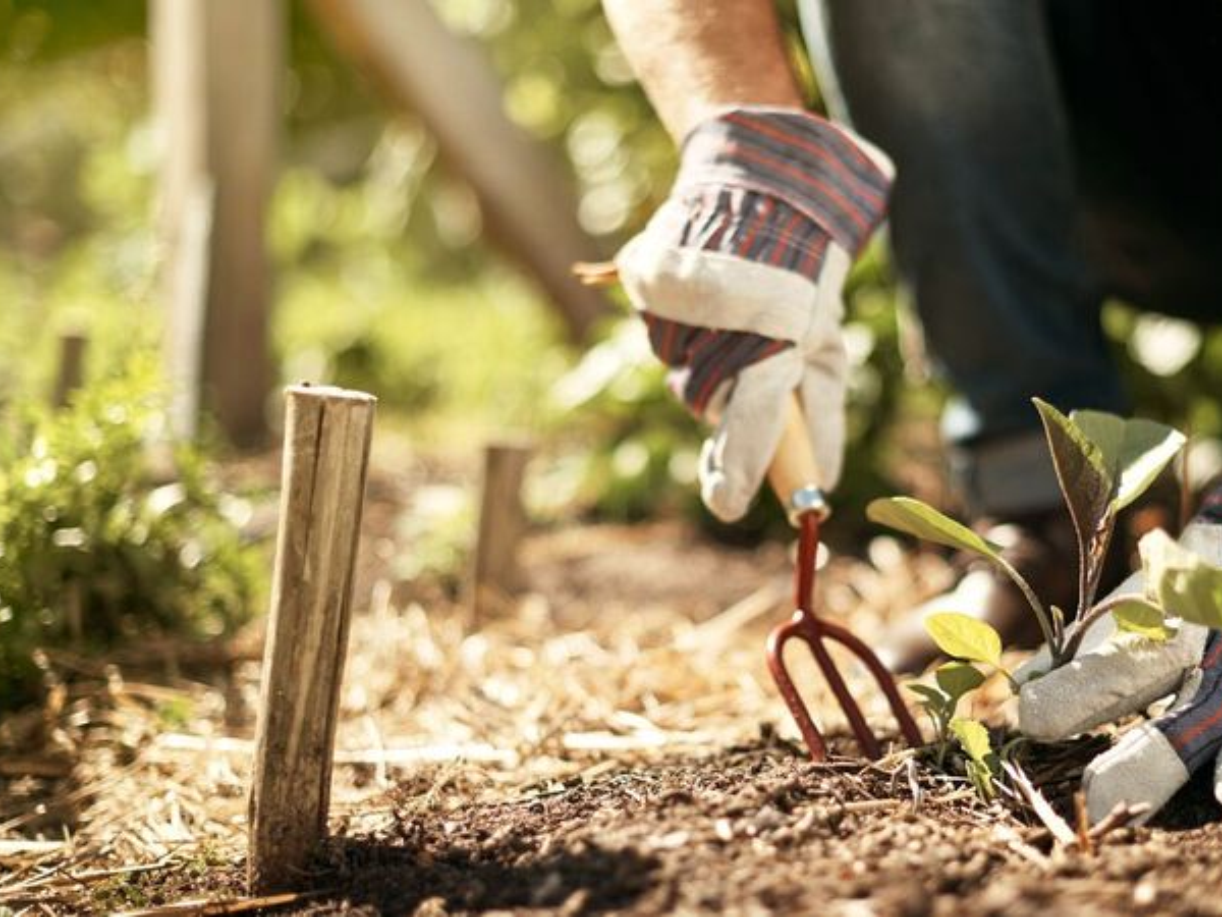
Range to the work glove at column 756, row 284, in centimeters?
110.4
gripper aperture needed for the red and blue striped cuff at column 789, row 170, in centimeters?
10.2
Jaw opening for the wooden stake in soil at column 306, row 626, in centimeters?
3.3
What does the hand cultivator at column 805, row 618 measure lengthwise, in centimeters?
27.0
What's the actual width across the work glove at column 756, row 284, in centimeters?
10.8
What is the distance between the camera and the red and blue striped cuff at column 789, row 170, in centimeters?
112.7
